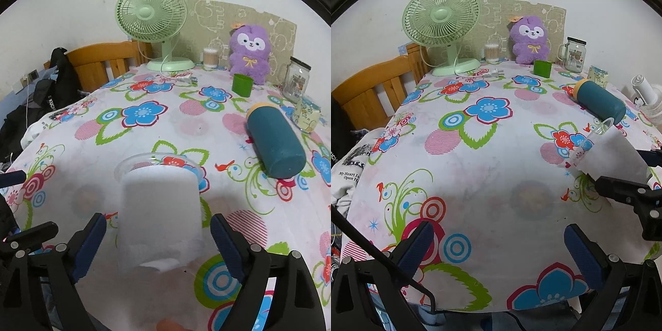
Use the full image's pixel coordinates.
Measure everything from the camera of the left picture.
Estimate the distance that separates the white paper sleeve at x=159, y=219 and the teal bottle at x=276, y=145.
0.162 meters
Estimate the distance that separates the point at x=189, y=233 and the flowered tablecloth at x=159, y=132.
0.177 meters
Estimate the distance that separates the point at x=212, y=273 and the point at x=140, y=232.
0.086 meters
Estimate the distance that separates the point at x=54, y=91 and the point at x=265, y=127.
0.975 meters
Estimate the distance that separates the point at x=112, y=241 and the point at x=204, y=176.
0.126 meters
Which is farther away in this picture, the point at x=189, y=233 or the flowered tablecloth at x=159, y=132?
the flowered tablecloth at x=159, y=132
